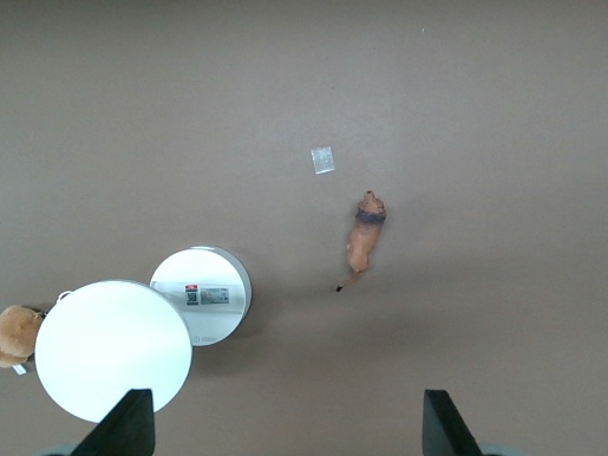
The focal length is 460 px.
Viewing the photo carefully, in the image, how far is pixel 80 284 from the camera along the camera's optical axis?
59.0cm

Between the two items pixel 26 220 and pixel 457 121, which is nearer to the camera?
pixel 457 121

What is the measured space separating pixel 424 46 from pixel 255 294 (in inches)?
14.33

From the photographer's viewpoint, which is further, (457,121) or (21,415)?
(21,415)

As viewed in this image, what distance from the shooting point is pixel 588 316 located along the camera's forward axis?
21.72 inches

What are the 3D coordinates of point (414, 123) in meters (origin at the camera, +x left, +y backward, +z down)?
(-0.134, -0.545, -0.126)

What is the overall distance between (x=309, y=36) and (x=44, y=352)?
0.429 meters

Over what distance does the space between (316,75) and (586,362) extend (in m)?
0.487

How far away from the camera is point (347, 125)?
55.1cm

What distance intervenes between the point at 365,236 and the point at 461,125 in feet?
0.590

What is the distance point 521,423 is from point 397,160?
0.369 metres

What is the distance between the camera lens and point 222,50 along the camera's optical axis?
552mm

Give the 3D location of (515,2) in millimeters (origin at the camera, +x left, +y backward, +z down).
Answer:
(-248, -525, -265)

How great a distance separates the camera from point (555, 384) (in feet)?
1.842

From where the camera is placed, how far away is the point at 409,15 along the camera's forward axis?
53.5 cm

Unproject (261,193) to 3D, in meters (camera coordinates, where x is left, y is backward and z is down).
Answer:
(0.052, -0.565, -0.043)

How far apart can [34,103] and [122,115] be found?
111mm

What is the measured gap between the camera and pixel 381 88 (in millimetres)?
544

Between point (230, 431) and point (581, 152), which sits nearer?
point (581, 152)

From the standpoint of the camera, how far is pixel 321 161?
1.827 feet

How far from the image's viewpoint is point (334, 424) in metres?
0.584
